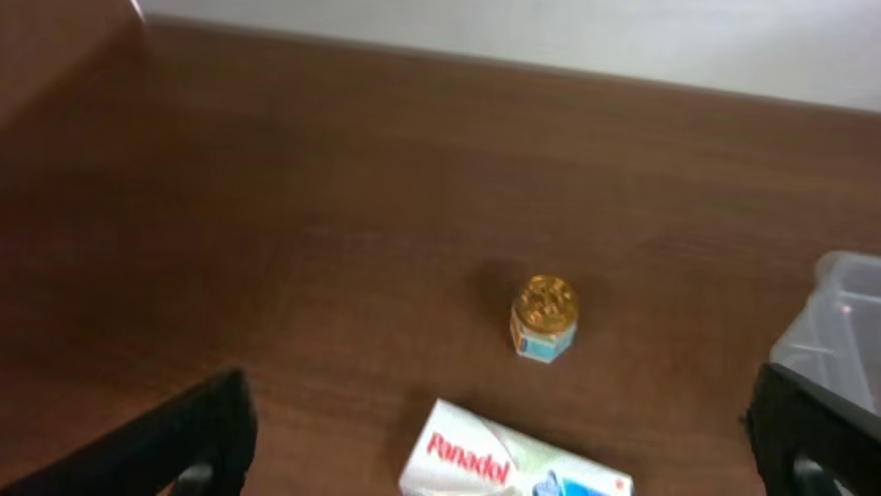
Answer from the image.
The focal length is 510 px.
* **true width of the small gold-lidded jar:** 0.041 m
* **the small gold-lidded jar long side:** 0.057 m
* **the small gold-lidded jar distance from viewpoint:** 0.331 m
